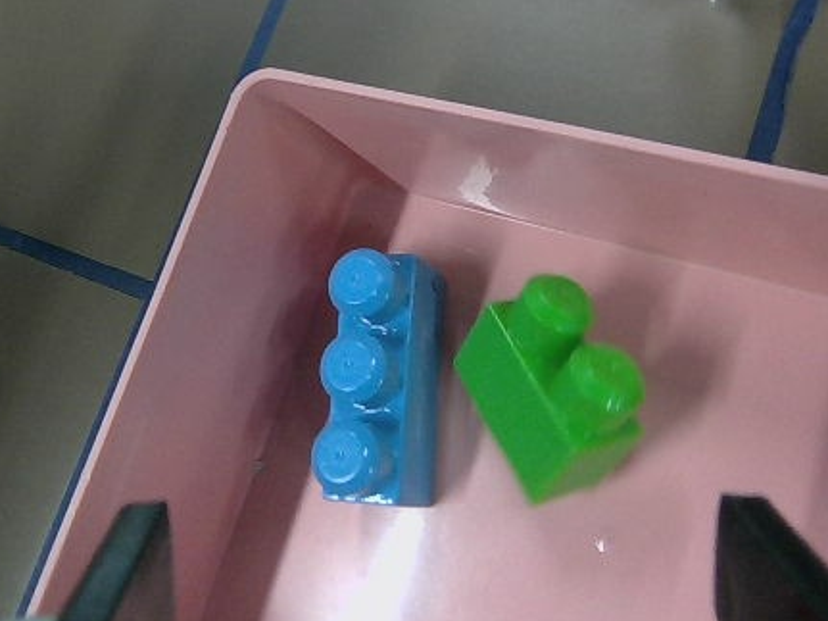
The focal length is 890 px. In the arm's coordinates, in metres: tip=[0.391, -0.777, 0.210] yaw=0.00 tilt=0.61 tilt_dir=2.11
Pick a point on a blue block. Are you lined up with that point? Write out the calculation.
Blue block: at (375, 450)
Where the gripper would land, going straight down: (595, 544)
Error right in the image ~ -0.066 m
Error up in the image ~ 0.032 m
Image right, in the arm's axes = (cos(yaw), sin(yaw)) = (cos(0.00), sin(0.00)) = (1.000, 0.000)
Image up, in the arm's axes = (-sin(yaw), cos(yaw)) = (0.000, 1.000)
Move = error right * image right + error up * image up = -0.066 * (1.000, 0.000) + 0.032 * (0.000, 1.000) = (-0.066, 0.032) m
Goal = tip + move = (0.391, -0.777) + (-0.066, 0.032) = (0.325, -0.745) m
Length of the move = sqrt((-0.066)**2 + 0.032**2) = 0.073 m
Lined up (within 0.02 m)? 0.073 >= 0.02, so no
